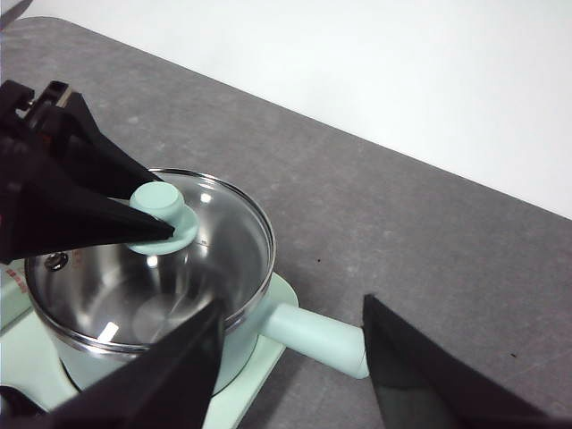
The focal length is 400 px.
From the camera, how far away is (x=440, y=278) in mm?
491

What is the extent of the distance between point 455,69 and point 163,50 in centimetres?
56.5

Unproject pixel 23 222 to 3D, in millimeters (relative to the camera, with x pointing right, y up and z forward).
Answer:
(-126, -5, 190)

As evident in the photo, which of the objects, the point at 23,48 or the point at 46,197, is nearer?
the point at 46,197

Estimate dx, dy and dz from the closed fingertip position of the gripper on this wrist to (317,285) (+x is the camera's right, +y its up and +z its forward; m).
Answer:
(0.027, -0.053, 0.333)

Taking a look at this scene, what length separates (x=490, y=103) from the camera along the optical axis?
58.4cm

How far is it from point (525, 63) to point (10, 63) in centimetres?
83.1

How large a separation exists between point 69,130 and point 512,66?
21.52 inches

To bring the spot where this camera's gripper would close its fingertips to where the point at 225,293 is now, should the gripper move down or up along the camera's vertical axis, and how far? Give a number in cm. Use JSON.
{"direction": "down", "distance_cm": 3.0}

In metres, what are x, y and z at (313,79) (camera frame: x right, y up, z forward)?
(0.035, 0.231, 0.699)

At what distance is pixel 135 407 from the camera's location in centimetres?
7.0

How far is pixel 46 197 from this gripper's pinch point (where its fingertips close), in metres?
0.139

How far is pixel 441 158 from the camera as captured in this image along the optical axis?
2.183 ft

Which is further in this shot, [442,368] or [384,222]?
[384,222]

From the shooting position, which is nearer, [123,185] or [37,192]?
[37,192]

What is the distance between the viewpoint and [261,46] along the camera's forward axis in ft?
2.330

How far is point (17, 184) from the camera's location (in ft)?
0.587

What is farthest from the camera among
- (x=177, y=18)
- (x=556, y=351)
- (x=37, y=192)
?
(x=177, y=18)

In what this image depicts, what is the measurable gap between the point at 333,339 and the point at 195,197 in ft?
0.500

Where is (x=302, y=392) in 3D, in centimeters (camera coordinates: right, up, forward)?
(0.8, -16.2, 36.5)

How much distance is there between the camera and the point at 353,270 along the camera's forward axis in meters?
0.481

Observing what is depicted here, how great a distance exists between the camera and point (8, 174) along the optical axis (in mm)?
179

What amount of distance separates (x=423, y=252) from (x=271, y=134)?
31.4 centimetres

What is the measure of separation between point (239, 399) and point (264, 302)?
81 millimetres

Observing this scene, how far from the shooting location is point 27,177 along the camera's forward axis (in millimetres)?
183

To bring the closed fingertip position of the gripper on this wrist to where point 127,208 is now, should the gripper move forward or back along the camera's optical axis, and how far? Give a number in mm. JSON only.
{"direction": "forward", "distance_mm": 107}

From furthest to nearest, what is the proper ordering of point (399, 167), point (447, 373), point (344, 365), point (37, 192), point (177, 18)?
point (177, 18), point (399, 167), point (344, 365), point (37, 192), point (447, 373)
